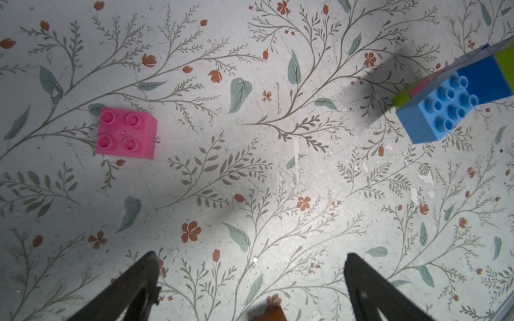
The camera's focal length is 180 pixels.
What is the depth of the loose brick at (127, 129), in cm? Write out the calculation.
Physical span ≈ 3.1 cm
Edge pixels: (124, 156), (130, 110)
Span in pixels = √((130 - 124)² + (156 - 110)²) = 46 px
Depth = focal length · physical span / span in pixels = 180 · 3.1 / 46 = 12.1 cm
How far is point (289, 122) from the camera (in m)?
0.175
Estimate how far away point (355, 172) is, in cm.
18.6
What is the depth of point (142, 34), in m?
0.153
